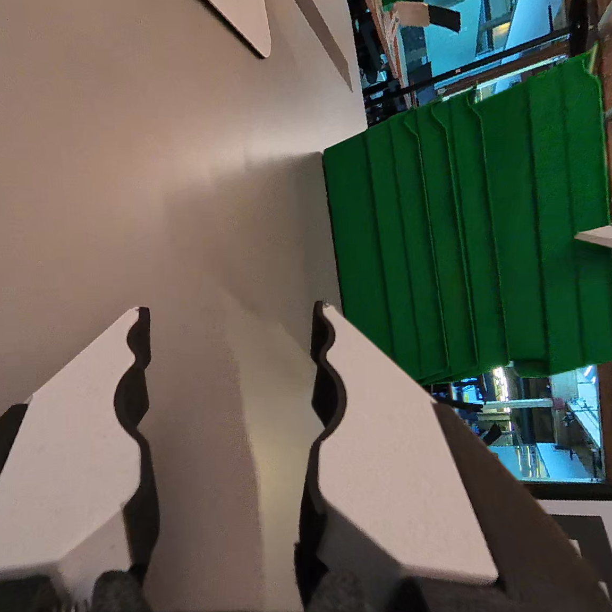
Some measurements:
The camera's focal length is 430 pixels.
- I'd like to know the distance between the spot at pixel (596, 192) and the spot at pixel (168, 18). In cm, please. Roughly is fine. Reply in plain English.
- The distance from the spot at pixel (596, 192) to the spot at pixel (168, 18) is 39 cm.
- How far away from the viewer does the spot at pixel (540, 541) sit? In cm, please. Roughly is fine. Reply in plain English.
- The camera sees the spot at pixel (540, 541) at a depth of 7 cm.
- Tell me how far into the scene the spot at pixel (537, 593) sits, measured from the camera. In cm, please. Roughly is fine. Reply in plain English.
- The range from the camera to the spot at pixel (537, 593) is 6 cm.
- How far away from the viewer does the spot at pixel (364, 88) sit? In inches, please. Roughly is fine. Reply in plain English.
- The camera is separated from the spot at pixel (364, 88) by 200 in.
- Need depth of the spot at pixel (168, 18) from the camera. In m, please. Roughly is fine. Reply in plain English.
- The camera sees the spot at pixel (168, 18) at a depth of 0.25 m.
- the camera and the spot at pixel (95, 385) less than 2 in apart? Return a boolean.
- false
